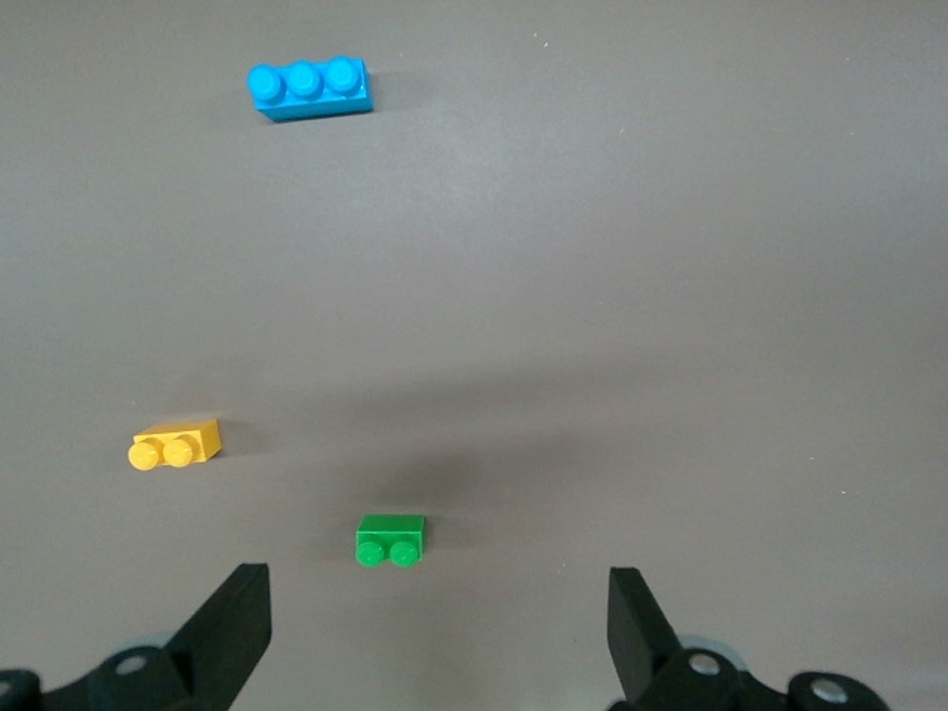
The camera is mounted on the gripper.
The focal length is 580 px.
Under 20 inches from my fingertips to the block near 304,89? yes
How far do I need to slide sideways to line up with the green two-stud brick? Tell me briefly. Looks like 2.9 inches to the left.
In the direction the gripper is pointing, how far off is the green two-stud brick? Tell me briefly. Approx. 14.6 inches.
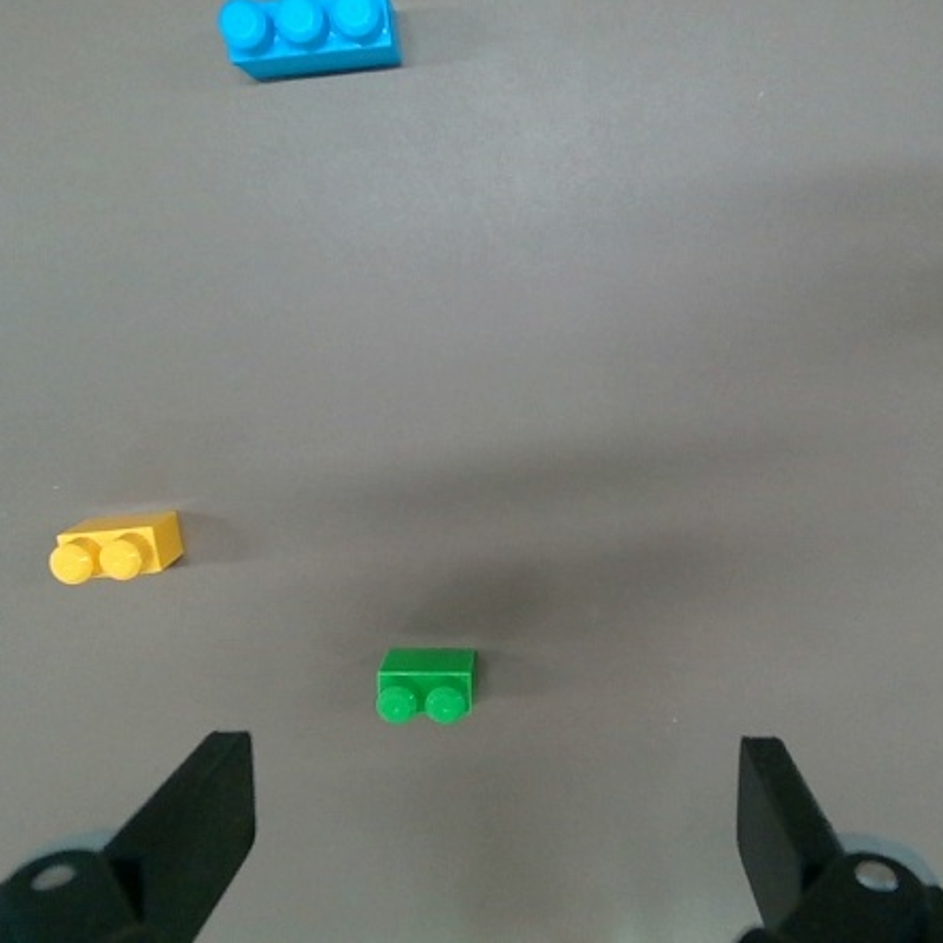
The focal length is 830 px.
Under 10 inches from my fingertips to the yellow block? no
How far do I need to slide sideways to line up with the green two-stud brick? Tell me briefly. Looks like 2.8 inches to the left.
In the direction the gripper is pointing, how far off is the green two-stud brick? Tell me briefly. Approx. 14.6 inches.
